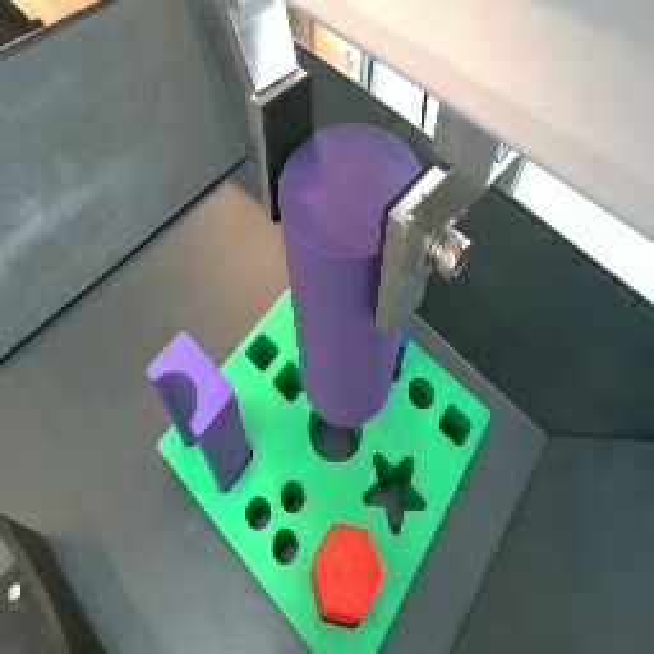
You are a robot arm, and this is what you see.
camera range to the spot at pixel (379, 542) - 34.0 cm
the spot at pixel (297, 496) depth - 38.7 cm
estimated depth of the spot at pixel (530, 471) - 42.2 cm
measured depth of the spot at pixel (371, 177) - 13.7 cm
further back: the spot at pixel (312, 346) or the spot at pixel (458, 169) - The spot at pixel (312, 346)
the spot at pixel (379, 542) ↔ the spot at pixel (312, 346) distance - 22.6 cm
